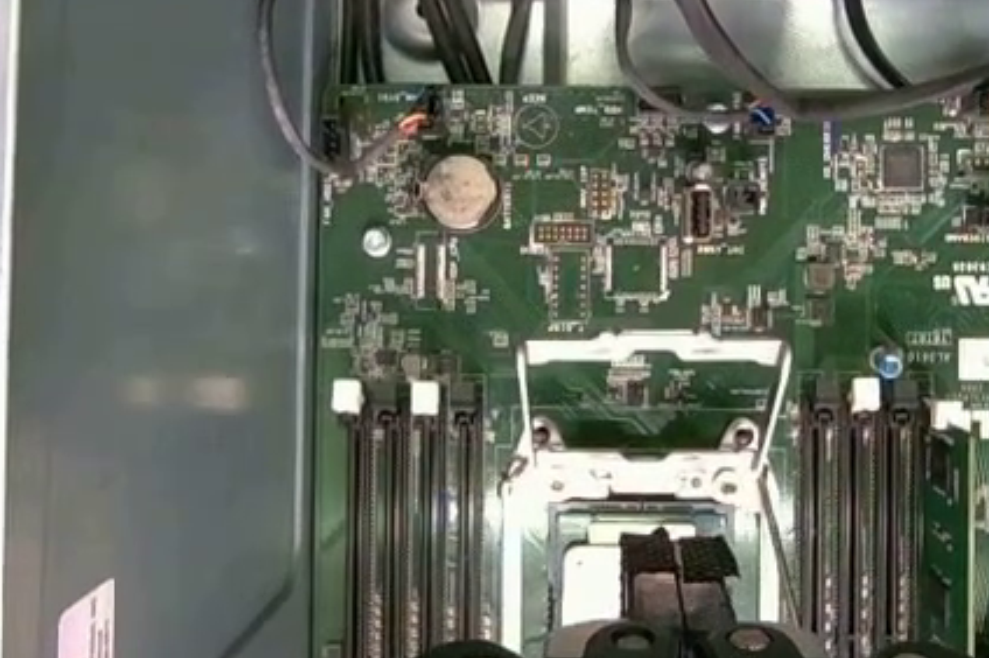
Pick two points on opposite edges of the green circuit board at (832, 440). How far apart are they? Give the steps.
Real size ≈ 14.0 cm
Edges: (824, 635), (847, 125)
Size in the image = sqrt((847 - 824)^2 + (635 - 125)^2) = 511 px
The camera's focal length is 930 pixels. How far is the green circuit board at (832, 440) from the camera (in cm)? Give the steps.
Depth = focal length * real size / size in the image = 930 * 14.0 / 511 = 25.5 cm
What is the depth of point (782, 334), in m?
0.256
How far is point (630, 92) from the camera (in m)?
0.258
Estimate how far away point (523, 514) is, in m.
0.252
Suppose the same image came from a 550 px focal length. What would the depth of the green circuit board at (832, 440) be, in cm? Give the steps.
Depth = focal length * real size / size in the image = 550 * 14.0 / 511 = 15.1 cm
